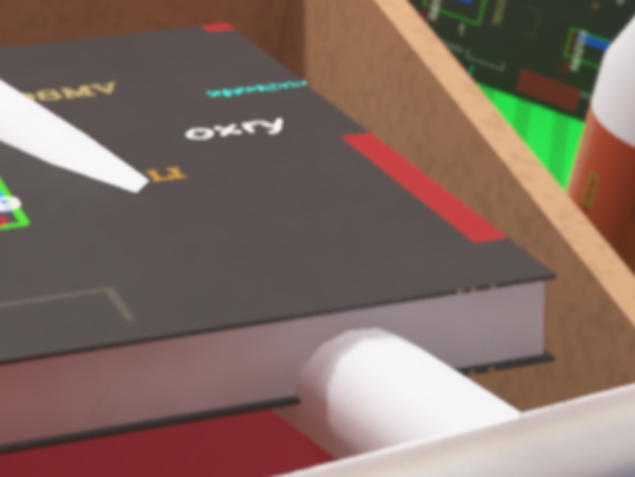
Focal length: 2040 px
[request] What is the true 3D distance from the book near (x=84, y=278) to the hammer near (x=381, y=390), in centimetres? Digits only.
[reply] 6.4
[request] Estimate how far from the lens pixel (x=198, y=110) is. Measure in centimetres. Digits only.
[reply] 48.3
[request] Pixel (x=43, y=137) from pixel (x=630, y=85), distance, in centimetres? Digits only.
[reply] 20.7
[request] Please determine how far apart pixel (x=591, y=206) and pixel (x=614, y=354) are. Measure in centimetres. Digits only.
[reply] 15.4
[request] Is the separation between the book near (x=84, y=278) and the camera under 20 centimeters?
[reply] No
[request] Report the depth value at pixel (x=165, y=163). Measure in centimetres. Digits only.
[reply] 44.7
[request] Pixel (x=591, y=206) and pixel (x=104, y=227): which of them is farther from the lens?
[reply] pixel (x=591, y=206)
